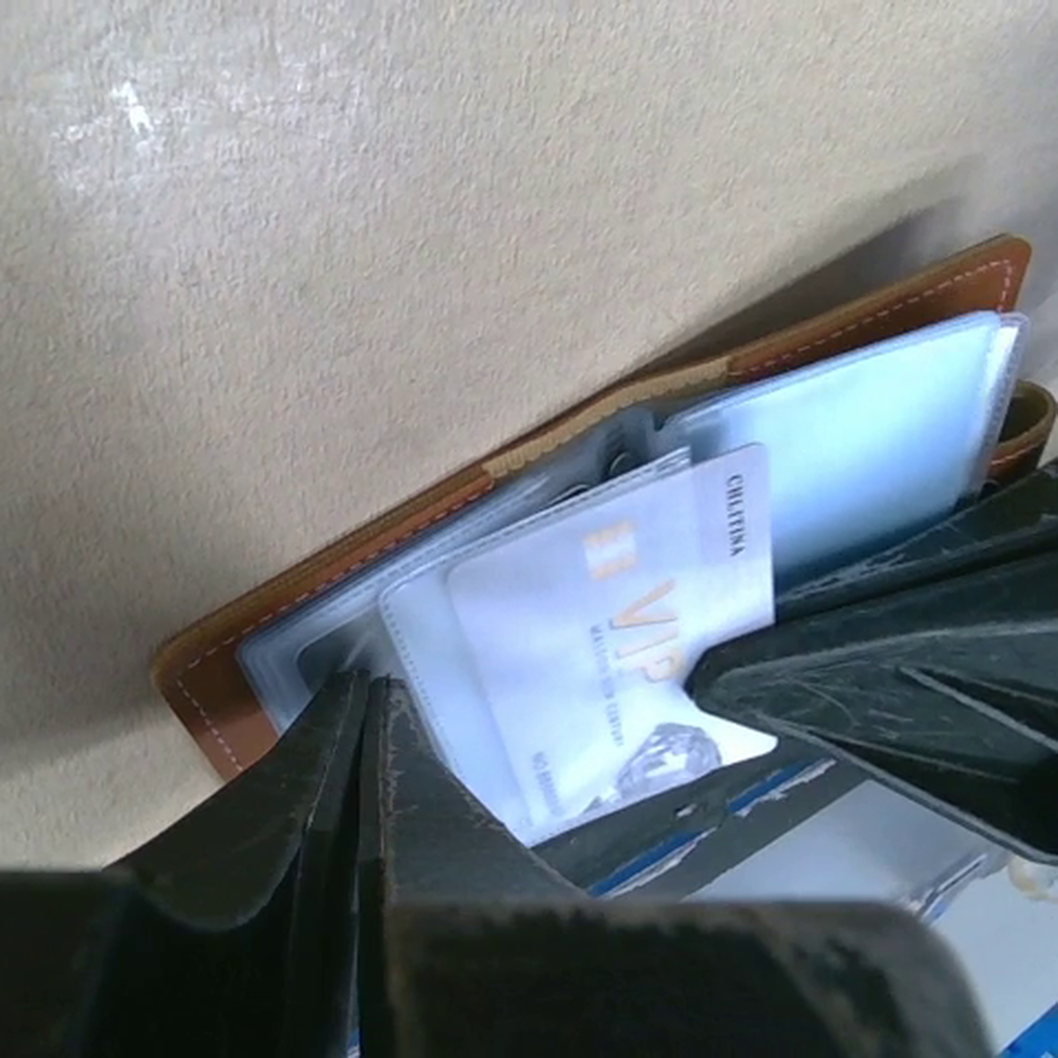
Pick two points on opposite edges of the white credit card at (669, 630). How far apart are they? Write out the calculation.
Actual size ~ 5.6 cm
Edge pixels: (486, 696), (773, 594)
Size in pixels = sqrt((773 - 486)**2 + (696 - 594)**2) = 305 px
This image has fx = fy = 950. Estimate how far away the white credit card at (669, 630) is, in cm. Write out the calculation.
Distance = focal length * actual size / size in pixels = 950 * 5.6 / 305 = 17.4 cm
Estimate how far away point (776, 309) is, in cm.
16.1
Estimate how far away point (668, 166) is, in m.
0.128
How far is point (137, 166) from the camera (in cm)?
9.1
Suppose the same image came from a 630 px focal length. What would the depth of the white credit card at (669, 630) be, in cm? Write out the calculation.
Distance = focal length * actual size / size in pixels = 630 * 5.6 / 305 = 11.6 cm
